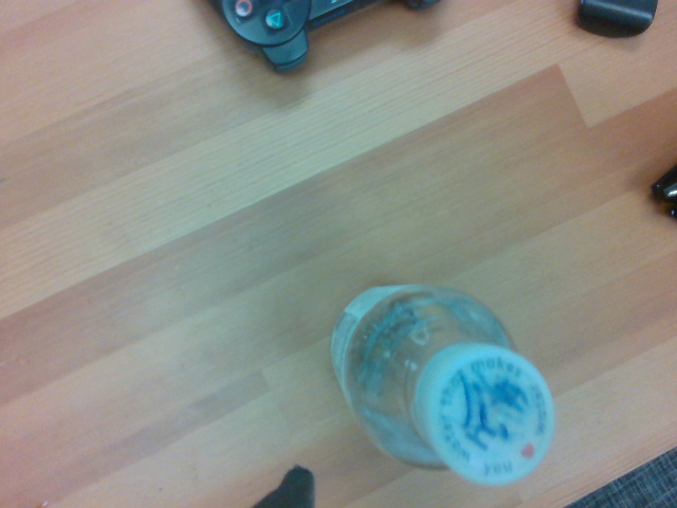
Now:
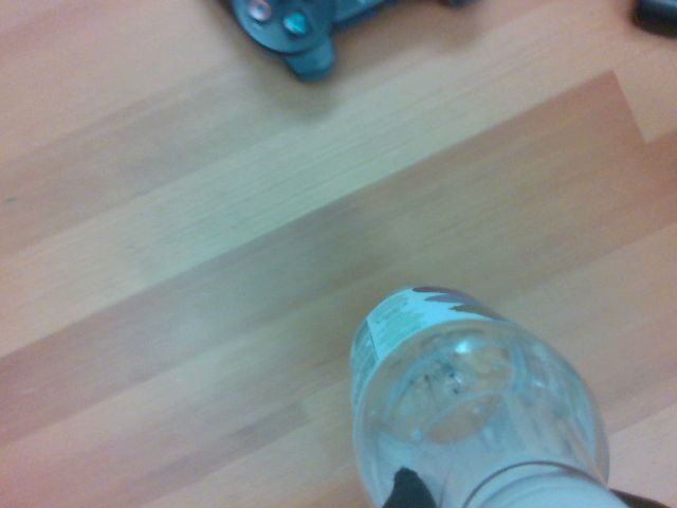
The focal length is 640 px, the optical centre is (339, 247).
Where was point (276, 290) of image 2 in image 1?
[242, 265]
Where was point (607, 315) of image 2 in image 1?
[550, 285]
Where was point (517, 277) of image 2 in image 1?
[466, 250]
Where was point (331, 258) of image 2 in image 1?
[293, 234]
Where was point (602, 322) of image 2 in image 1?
[545, 291]
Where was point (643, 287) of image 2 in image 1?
[582, 258]
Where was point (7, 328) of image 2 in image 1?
out of view
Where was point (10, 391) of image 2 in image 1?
out of view
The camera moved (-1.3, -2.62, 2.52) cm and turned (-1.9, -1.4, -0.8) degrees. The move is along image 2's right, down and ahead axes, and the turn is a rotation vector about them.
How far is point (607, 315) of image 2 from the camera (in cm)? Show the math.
Match in image 1: (550, 285)
Lens distortion: small
With the camera's turn undone = (550, 285) rotated by (1.9, 1.4, 0.8) degrees = (567, 267)
Disparity in y = 267 − 315 = -48 px
Pixels from centre = 267 − 247 = 20 px
Depth = (focal length × move down − pixels from centre × move ahead) ÷ disparity = (640 × (-2.62) − 20 × 2.52) ÷ (-48) = (-1676.8 − 50.4) ÷ (-48) = -1727.2 ÷ (-48) = 36.0 cm
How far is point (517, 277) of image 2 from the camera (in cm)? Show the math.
Match in image 1: (466, 250)
Lens distortion: small
With the camera's turn undone = (466, 250) rotated by (1.9, 1.4, 0.8) degrees = (482, 231)
Disparity in y = 231 − 277 = -46 px
Pixels from centre = 231 − 247 = -16 px
Depth = (focal length × move down − pixels from centre × move ahead) ÷ disparity = (640 × (-2.62) − (-16) × 2.52) ÷ (-46) = (-1676.8 − (-40.32)) ÷ (-46) = -1636.48 ÷ (-46) = 35.6 cm
